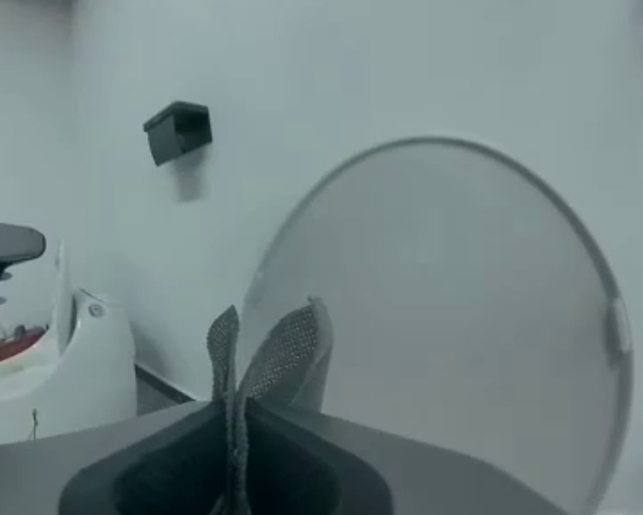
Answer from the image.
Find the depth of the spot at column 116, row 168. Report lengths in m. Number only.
0.926
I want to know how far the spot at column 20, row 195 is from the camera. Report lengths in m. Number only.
0.881
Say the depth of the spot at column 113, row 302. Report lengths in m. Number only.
0.735
